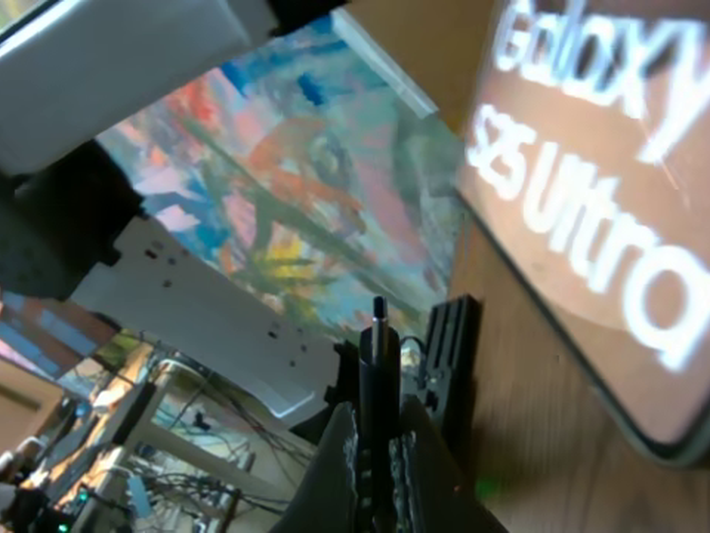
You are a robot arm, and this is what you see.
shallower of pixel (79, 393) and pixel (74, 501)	Pixel (74, 501)
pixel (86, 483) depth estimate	146 centimetres
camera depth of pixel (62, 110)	24 centimetres
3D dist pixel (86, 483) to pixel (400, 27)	153 centimetres
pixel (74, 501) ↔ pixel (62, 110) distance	156 centimetres
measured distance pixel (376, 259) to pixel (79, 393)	232 centimetres
